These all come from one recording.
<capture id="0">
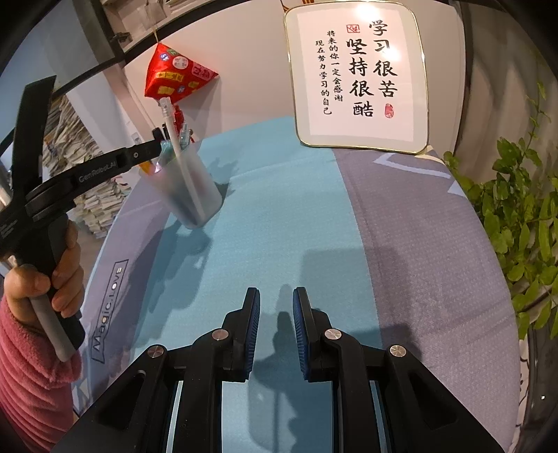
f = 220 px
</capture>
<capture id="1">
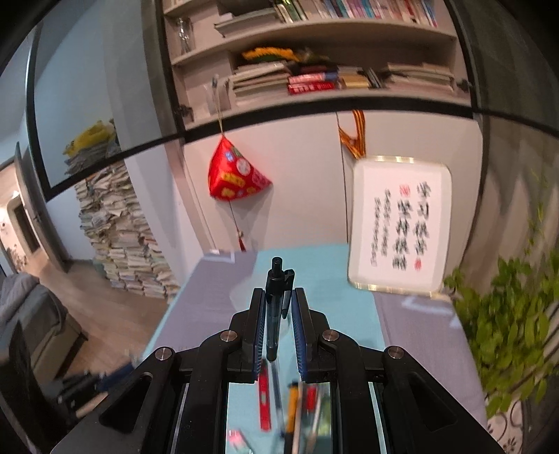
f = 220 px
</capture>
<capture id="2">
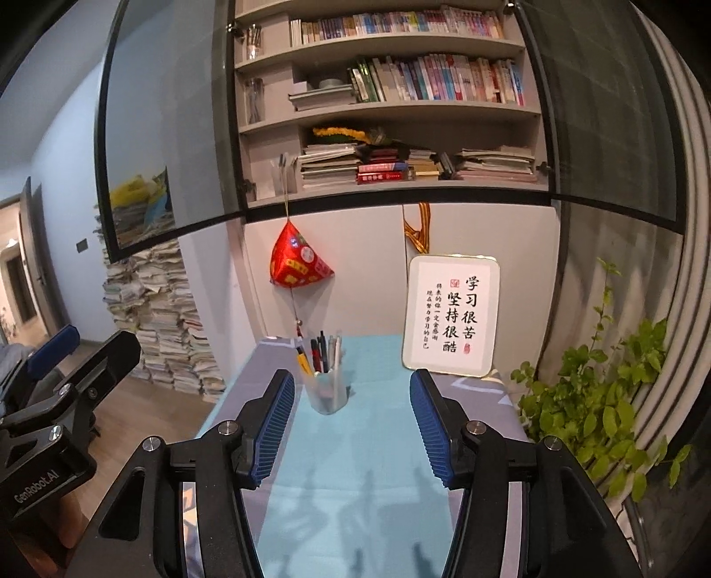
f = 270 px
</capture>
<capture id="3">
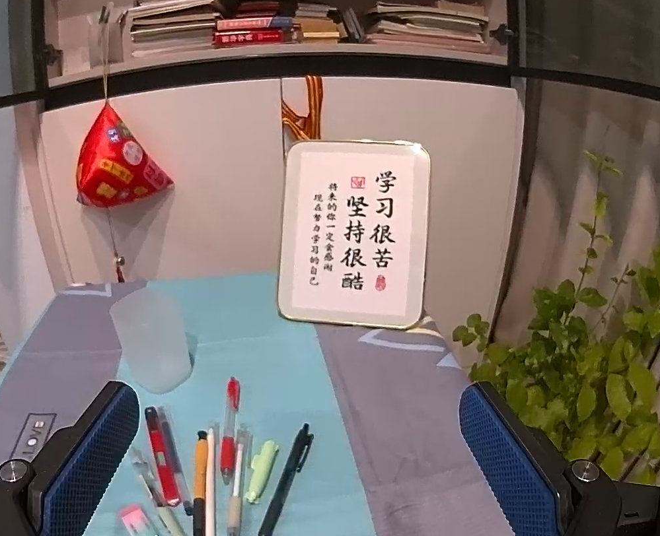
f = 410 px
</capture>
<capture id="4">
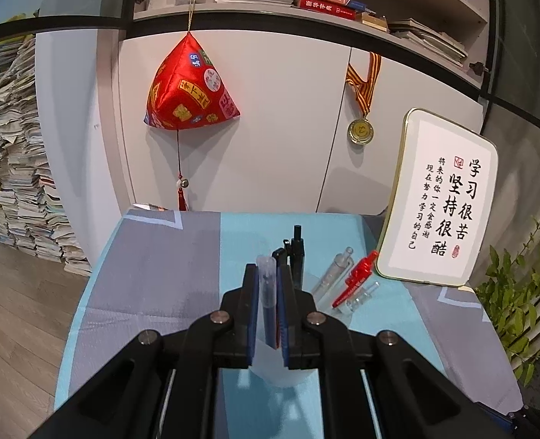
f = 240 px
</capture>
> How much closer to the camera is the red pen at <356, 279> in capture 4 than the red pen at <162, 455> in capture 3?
18.1cm
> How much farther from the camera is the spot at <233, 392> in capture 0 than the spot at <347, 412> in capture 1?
9.7cm
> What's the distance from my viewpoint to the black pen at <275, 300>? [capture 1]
11.9cm
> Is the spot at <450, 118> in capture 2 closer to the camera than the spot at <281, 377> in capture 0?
no
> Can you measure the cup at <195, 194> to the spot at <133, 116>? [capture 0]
58.3cm
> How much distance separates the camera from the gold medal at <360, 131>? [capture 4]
50.2cm
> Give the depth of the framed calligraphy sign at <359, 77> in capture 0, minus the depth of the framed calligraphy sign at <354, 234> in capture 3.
-31.3cm
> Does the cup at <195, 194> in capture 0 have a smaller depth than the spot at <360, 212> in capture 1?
yes
